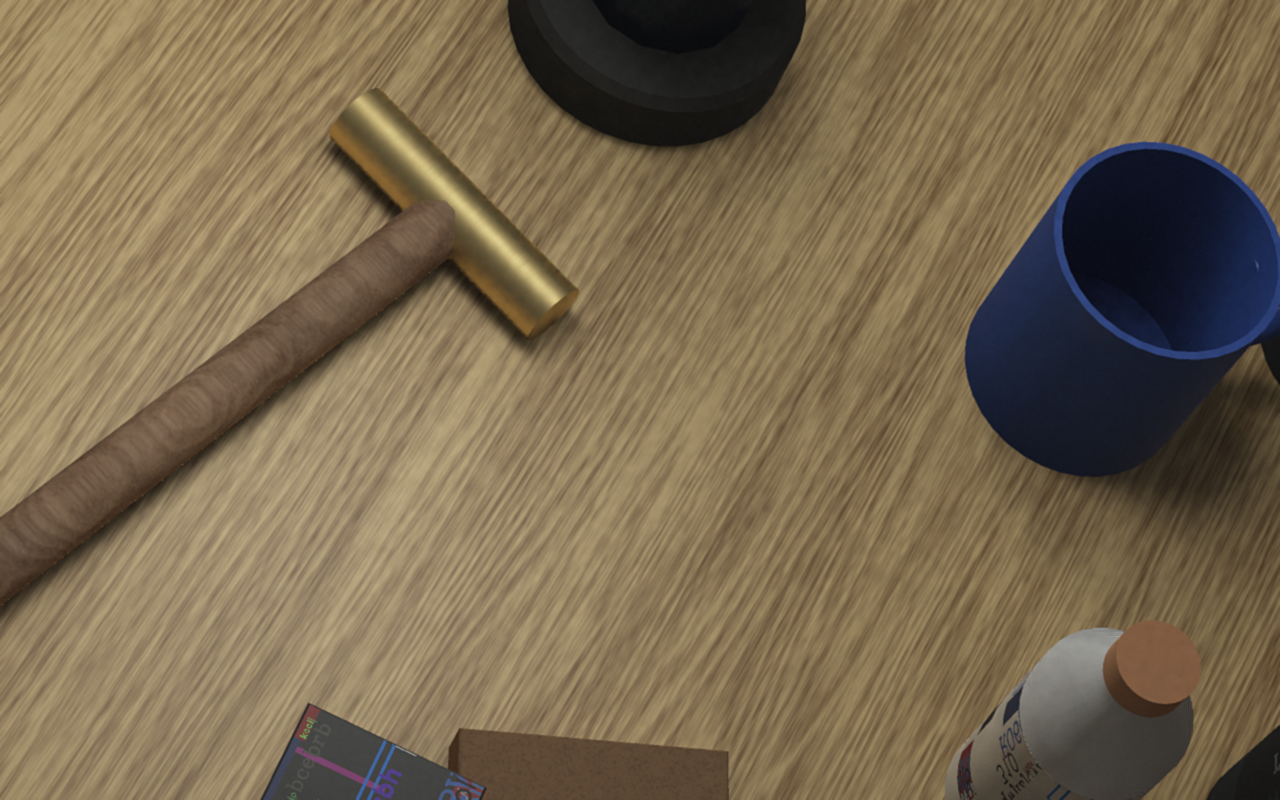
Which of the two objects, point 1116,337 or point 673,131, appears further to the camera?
point 673,131

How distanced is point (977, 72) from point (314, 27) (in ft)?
0.89

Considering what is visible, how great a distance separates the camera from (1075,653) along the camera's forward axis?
3.956 feet

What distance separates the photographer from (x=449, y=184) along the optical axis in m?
1.33

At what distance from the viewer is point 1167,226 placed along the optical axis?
135.6 cm

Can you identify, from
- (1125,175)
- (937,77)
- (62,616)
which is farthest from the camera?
(937,77)

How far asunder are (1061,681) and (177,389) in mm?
332

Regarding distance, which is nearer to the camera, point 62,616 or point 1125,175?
point 62,616

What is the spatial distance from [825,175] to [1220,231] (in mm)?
161

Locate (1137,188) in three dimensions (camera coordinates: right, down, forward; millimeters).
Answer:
(189, -80, 1340)

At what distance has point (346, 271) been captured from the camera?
1.30 m

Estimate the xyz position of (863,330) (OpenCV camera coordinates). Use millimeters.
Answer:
(87, -27, 1372)

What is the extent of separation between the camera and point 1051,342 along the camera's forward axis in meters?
1.30

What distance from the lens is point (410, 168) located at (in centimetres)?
132.6

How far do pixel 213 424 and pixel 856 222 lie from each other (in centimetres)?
28.1

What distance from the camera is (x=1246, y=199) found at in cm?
131.5

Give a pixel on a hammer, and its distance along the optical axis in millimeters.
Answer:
(299, 332), 1285 millimeters

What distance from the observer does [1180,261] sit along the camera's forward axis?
4.483 feet
